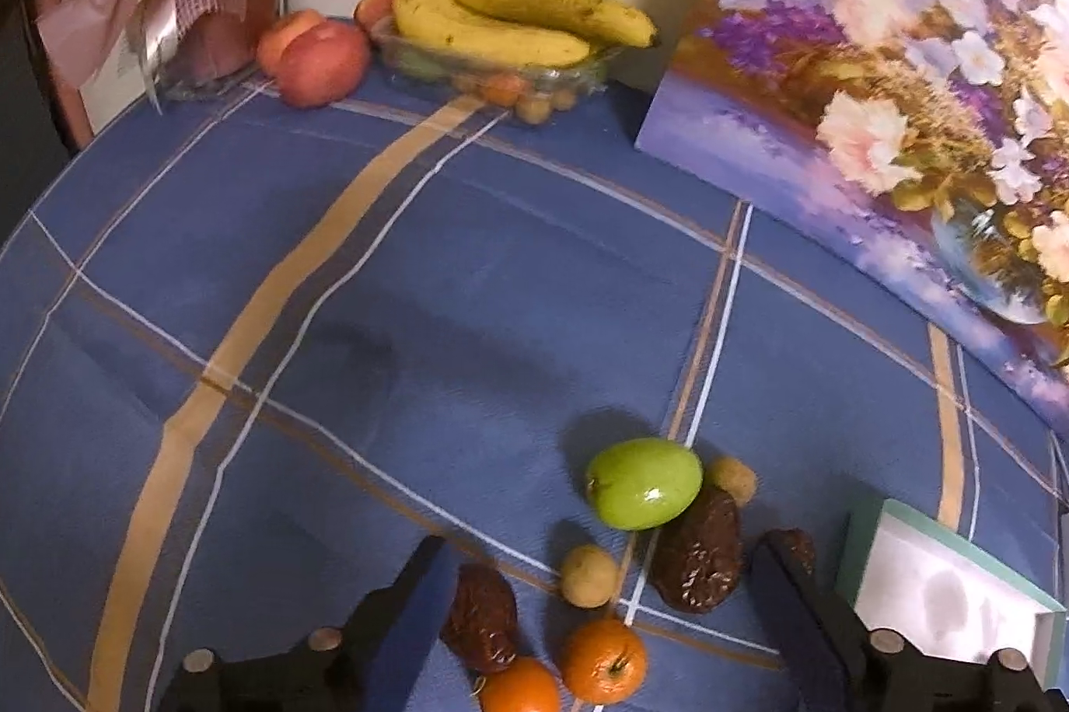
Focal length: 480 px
In camera coordinates, the peach has a depth of 234 millimetres.
The larger dark brown fruit @ (700, 559) is at a depth of 189 millimetres.
Of the green apple and the dark wrinkled fruit @ (482, 617), the one with the larger depth is the green apple.
Between the blue plaid tablecloth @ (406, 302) and the small yellowish fruit @ (589, 576), the one that lies farther from the camera is the blue plaid tablecloth.
A string stretched from the green apple @ (645, 483) to the larger dark brown fruit @ (700, 559) would measure 40 millimetres.
